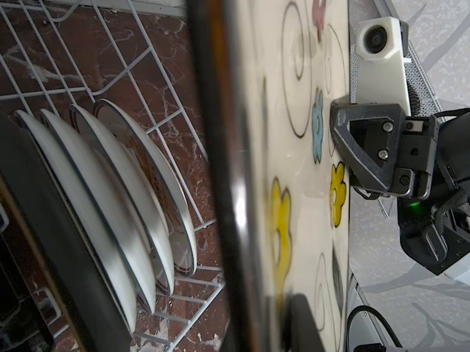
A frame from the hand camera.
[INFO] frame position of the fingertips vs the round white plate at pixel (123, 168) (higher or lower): lower
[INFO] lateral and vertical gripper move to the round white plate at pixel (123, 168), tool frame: 11.2 centimeters to the left, then 2.7 centimeters down
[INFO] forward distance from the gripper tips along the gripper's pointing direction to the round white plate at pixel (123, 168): 13.1 centimeters
